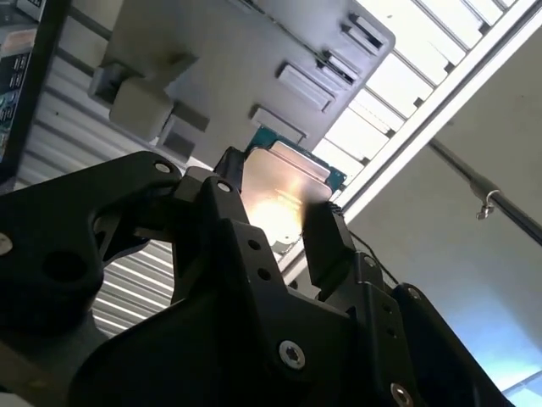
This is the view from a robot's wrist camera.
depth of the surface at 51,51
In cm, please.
approximately 29.9 cm
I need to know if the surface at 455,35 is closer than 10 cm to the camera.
nope
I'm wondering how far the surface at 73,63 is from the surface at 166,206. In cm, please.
approximately 29.5 cm
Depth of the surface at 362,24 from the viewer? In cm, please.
approximately 27.3 cm
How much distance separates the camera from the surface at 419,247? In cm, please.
approximately 149.6 cm
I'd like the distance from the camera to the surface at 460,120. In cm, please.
approximately 119.1 cm
